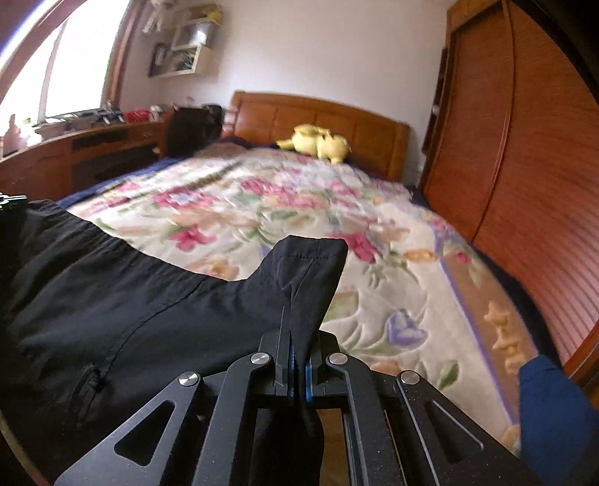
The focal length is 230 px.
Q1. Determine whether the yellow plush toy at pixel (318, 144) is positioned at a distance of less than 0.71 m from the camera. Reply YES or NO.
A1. NO

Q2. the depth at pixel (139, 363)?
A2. 0.16 m

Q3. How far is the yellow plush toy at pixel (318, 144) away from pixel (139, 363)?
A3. 1.38 m

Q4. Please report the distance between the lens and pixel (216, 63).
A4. 1.36 m

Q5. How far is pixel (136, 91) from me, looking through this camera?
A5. 1.21 m

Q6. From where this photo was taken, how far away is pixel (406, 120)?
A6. 1.43 m

